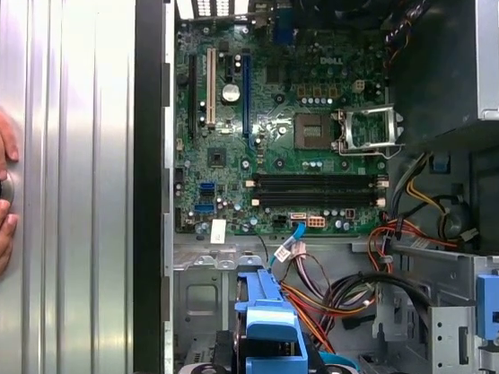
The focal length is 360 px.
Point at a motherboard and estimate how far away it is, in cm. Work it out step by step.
Location: (264, 93)
Edge pixels: (279, 233), (282, 32)
Size in the image = √((282 − 279)² + (233 − 32)²) = 201 px
Physical size ≈ 23.0 cm
Distance = focal length × physical size / size in the image = 360 × 23.0 / 201 = 41.2 cm
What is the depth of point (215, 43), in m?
0.407
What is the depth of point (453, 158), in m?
0.422
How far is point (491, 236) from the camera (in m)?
0.387
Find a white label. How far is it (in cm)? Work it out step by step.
Location: (218, 224)
Edge pixels: (217, 243), (219, 219)
Size in the image = √((219 − 217)² + (243 − 219)²) = 24 px
Physical size ≈ 2.4 cm
Distance = focal length × physical size / size in the image = 360 × 2.4 / 24 = 36.0 cm
